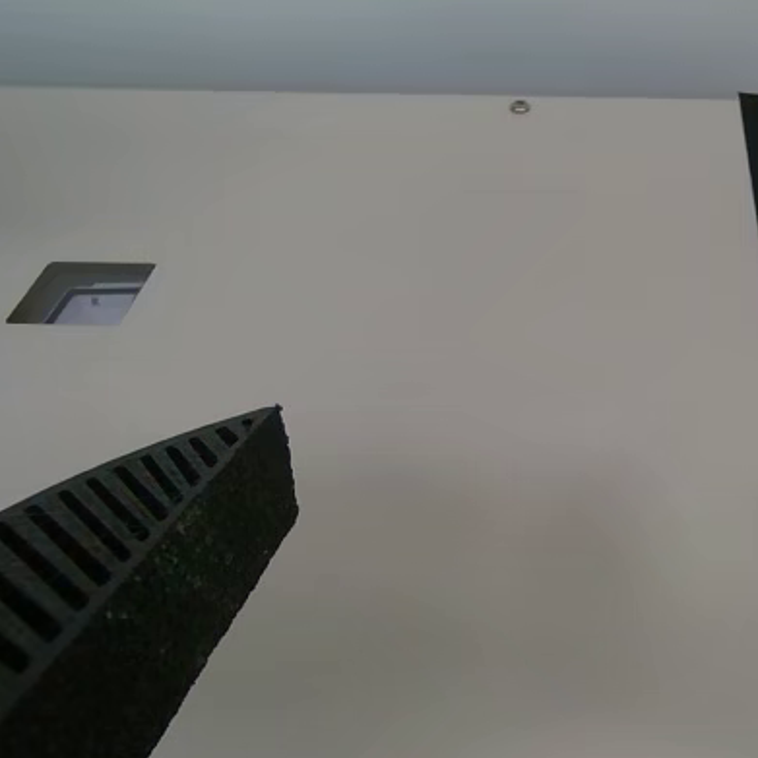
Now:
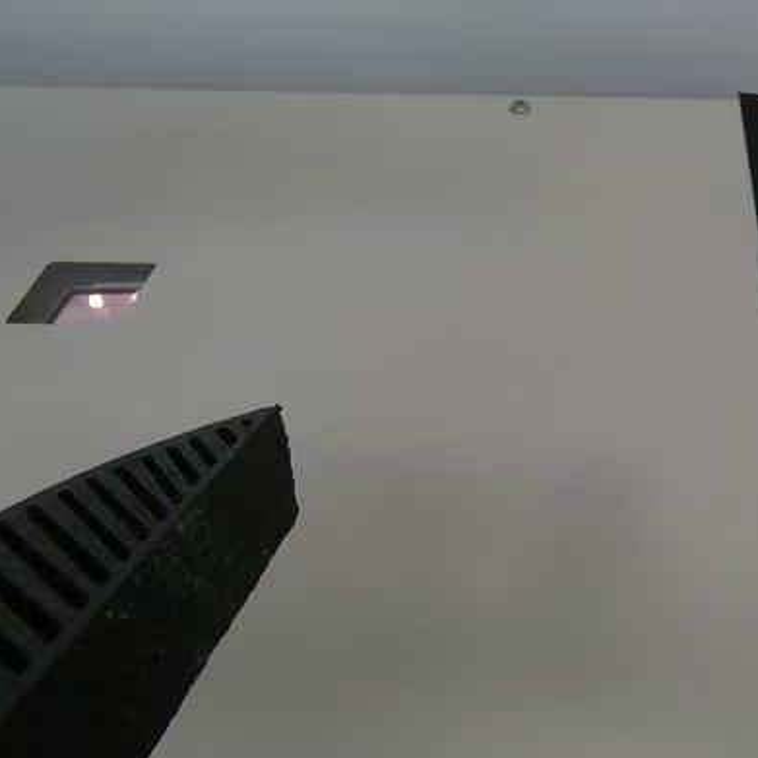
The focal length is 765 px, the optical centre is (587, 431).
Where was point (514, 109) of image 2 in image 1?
[514, 109]
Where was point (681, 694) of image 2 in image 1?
[681, 696]
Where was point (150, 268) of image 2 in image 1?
[149, 268]
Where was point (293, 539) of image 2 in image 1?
[293, 539]
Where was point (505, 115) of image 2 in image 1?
[504, 115]
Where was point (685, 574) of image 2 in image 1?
[685, 576]
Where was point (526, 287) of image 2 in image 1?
[526, 288]
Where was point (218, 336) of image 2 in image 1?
[218, 336]
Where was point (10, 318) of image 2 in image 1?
[10, 319]
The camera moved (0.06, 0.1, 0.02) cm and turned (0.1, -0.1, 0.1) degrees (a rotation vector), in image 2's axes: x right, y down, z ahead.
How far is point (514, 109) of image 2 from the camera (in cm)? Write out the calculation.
Match in image 1: (514, 109)
Lens distortion: small
Corrected for the turn = (514, 109) rotated by (-0.1, 0.1, -0.1) degrees = (515, 111)
Disparity in y = 111 − 109 = 2 px, too small to triangulate
Depth ≈ 50.7 cm
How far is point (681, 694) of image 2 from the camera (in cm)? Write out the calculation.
Match in image 1: (681, 696)
Lens distortion: small
Corrected for the turn = (681, 696) rotated by (-0.1, 0.1, -0.1) degrees = (683, 697)
Disparity in y = 697 − 694 = 3 px, too small to triangulate
Depth ≈ 26.8 cm
